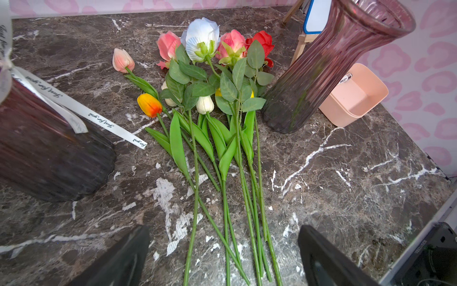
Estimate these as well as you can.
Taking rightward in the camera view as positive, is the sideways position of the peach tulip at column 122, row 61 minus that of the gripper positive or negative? Negative.
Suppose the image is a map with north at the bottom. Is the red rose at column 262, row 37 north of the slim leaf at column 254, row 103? No.
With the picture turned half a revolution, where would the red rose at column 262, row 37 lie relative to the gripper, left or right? Left.
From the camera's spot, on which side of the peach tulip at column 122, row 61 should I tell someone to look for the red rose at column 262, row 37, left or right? Right.
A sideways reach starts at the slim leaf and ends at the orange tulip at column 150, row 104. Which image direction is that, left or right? Left.
